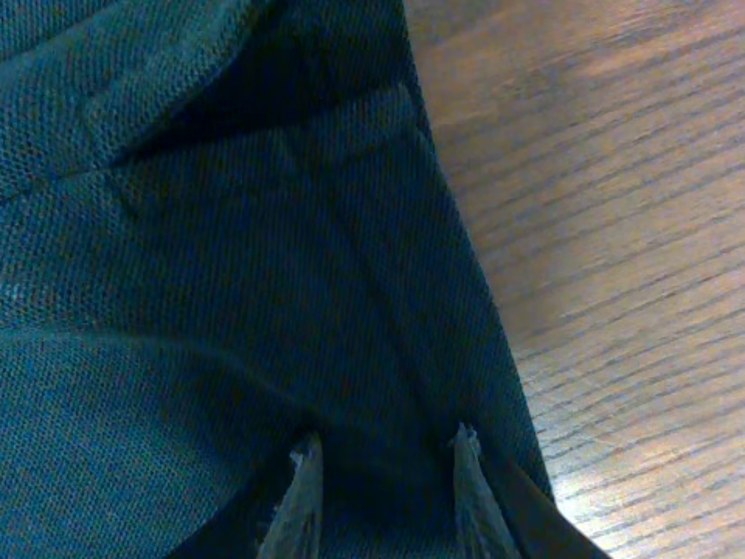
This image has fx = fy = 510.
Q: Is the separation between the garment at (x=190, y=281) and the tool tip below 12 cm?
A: Yep
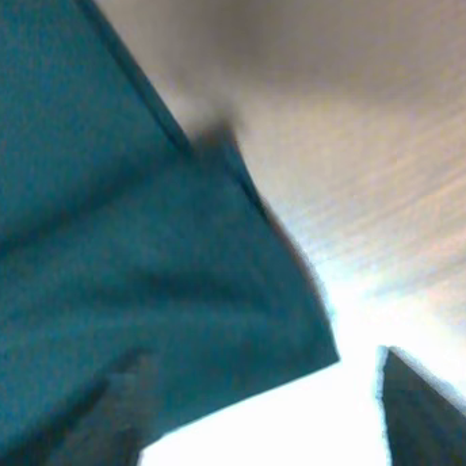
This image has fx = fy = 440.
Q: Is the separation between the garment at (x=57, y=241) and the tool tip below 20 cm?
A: Yep
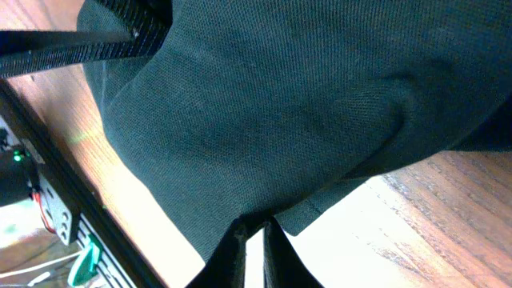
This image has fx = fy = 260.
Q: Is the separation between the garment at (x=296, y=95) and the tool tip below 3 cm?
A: Nope
